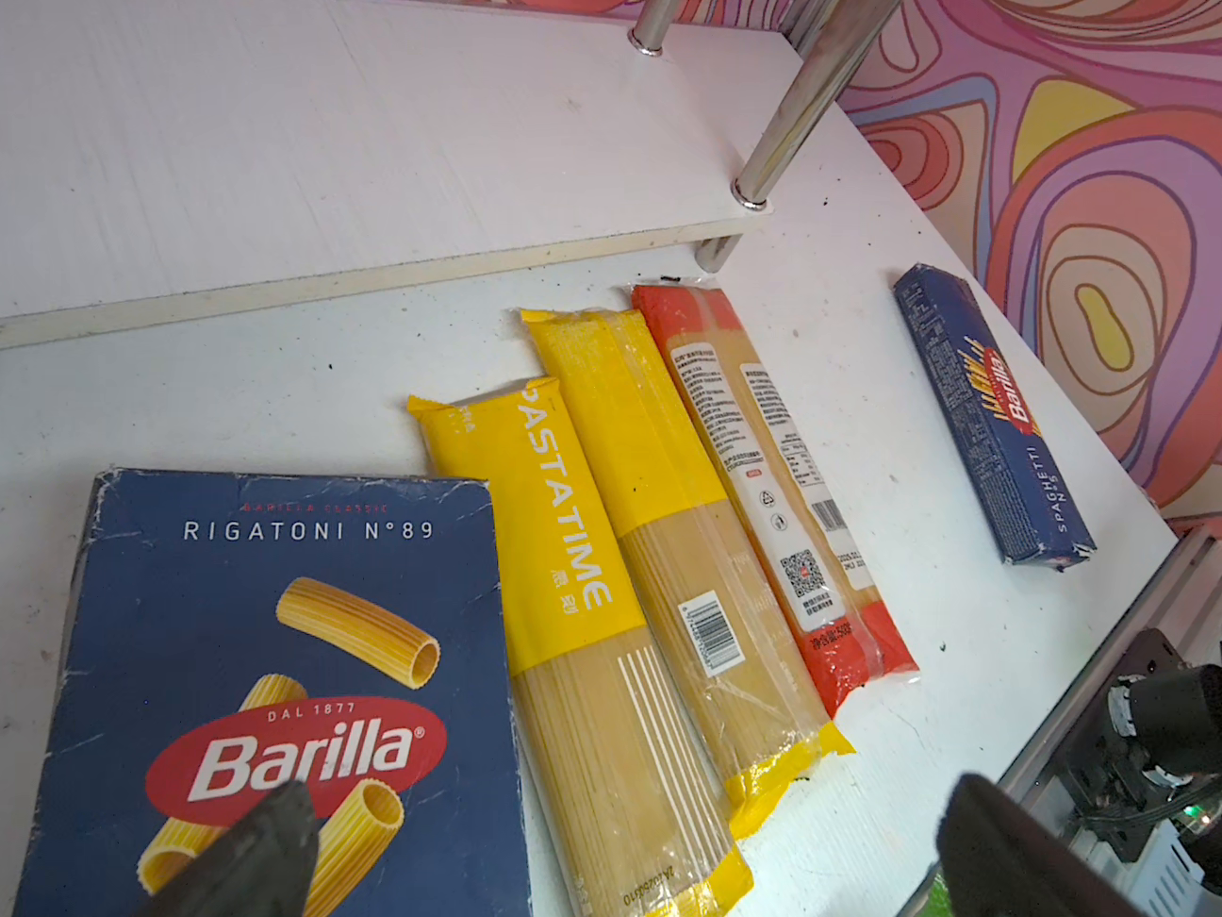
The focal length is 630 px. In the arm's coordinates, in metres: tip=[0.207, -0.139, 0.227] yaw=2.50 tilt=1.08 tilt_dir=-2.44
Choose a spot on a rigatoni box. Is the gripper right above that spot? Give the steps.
Rigatoni box: pixel (261, 609)
Going straight down, the gripper lands at: (444, 864)
Offset right in the image ≈ -0.074 m
Offset up in the image ≈ 0.072 m
Image right, in the arm's axes = (cos(yaw), sin(yaw)) = (cos(2.50), sin(2.50)) = (-0.801, 0.598)
Image up, in the arm's axes = (-sin(yaw), cos(yaw)) = (-0.598, -0.801)
Move = offset right * image right + offset up * image up = -0.074 * (-0.801, 0.598) + 0.072 * (-0.598, -0.801) = (0.016, -0.102) m
Target = tip + move = (0.207, -0.139) + (0.016, -0.102) = (0.223, -0.241) m
Distance to move = sqrt(0.016^2 + (-0.102)^2) = 0.103 m
Lined up (within 0.02 m)? 0.103 >= 0.02, so no
